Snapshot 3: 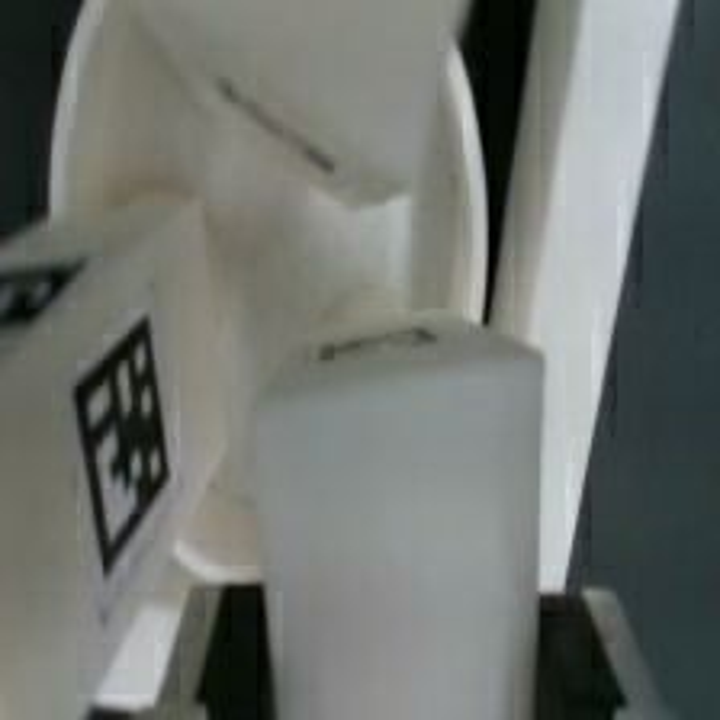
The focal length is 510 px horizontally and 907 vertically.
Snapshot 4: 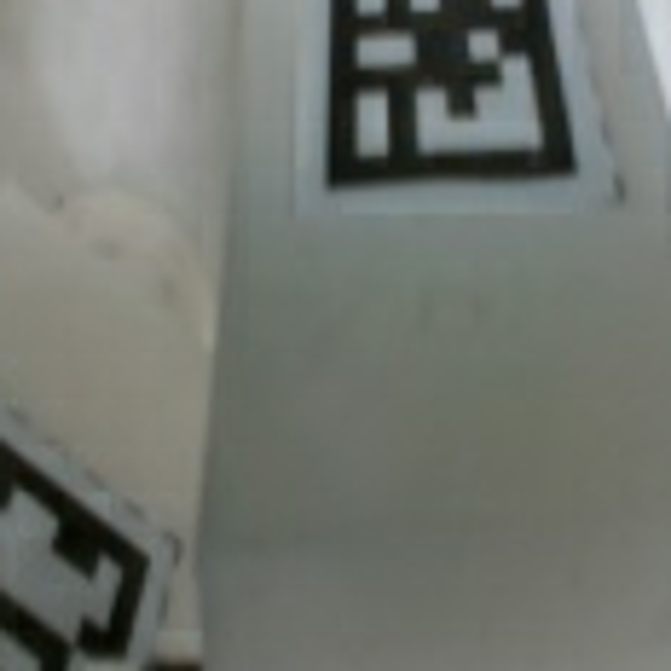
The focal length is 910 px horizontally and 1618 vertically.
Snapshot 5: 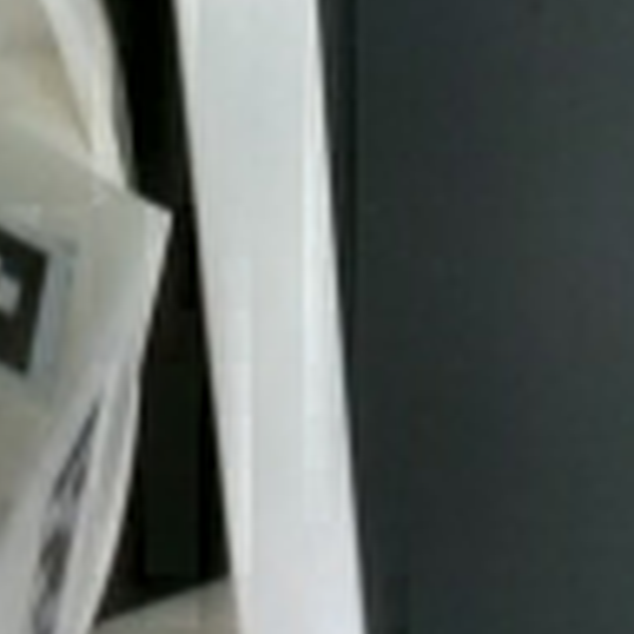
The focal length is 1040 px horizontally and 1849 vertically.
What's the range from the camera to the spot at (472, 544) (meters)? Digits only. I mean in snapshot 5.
0.213

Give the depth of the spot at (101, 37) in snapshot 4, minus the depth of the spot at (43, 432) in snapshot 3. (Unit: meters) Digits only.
0.062

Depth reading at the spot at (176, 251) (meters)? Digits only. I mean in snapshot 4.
0.146

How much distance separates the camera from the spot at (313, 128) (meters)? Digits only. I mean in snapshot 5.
0.154

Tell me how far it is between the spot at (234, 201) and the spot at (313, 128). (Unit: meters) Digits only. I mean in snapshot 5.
0.013

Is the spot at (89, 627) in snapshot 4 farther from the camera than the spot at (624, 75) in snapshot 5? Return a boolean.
False

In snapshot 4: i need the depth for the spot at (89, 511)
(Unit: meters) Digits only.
0.116

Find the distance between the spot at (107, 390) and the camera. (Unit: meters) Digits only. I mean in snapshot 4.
0.125

